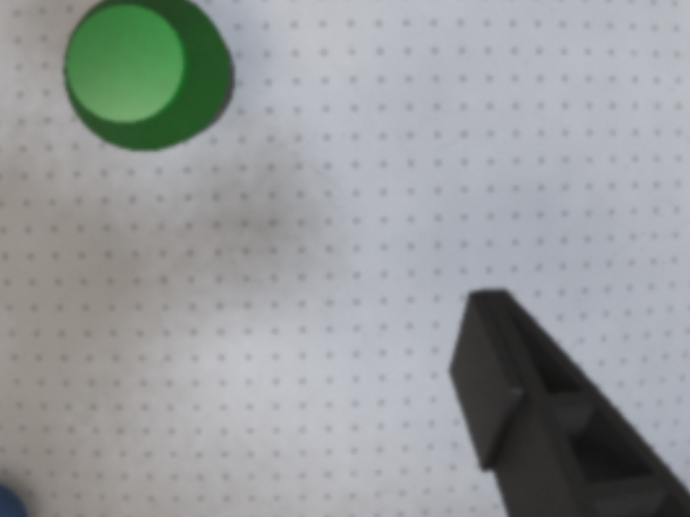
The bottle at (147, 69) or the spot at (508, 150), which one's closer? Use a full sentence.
Looking at the spot at (508, 150) and the bottle at (147, 69), the camera sits closer to the bottle at (147, 69).
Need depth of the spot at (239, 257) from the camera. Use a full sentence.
In this image, the depth of the spot at (239, 257) is roughly 31.0 cm.
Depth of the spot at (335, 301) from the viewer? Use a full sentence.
From the lens, the spot at (335, 301) is about 31.8 cm away.
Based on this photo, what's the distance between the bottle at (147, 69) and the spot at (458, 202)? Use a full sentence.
The estimated distance from the spot at (458, 202) to the bottle at (147, 69) is 16.3 cm.
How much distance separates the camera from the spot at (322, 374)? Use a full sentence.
Along the camera's viewing axis, the spot at (322, 374) is 32.4 cm out.
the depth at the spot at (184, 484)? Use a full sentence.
The camera sees the spot at (184, 484) at a depth of 32.8 cm.
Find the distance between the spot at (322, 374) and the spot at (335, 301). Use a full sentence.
distance from the spot at (322, 374) to the spot at (335, 301) is roughly 3.2 cm
